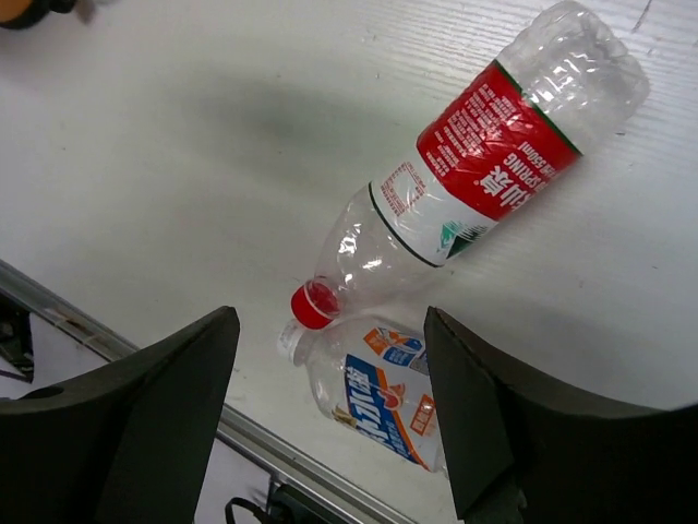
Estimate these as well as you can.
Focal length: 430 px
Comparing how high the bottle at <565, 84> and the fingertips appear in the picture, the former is higher.
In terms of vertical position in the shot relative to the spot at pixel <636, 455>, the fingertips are further up.
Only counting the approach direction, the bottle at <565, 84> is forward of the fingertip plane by 0.091 m.
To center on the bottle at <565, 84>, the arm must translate right.
